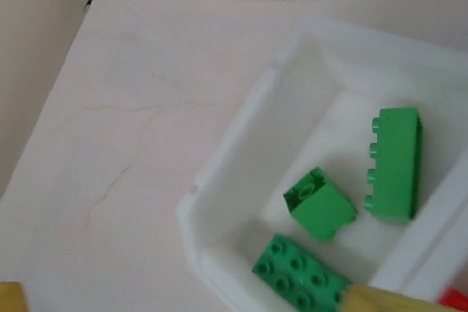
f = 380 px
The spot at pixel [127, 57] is 0.0 cm above the table.
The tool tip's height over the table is 18.2 cm.
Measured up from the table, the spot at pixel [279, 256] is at 2.3 cm.
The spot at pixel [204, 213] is 6.2 cm above the table.
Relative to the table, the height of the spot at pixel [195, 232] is 5.9 cm.
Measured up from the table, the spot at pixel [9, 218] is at 0.0 cm.
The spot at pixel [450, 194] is 7.7 cm above the table.
